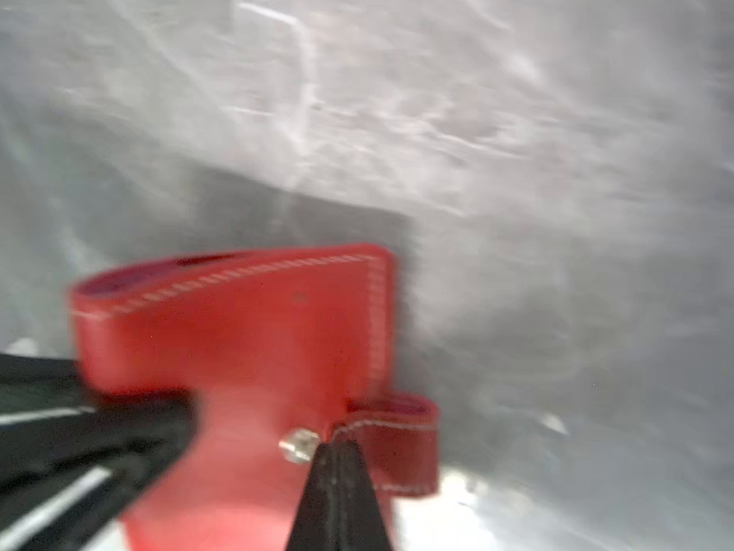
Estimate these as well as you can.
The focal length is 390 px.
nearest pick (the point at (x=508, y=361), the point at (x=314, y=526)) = The point at (x=314, y=526)
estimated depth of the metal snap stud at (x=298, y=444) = 10.5 centimeters
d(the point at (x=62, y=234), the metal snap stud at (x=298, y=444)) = 10.6 centimeters
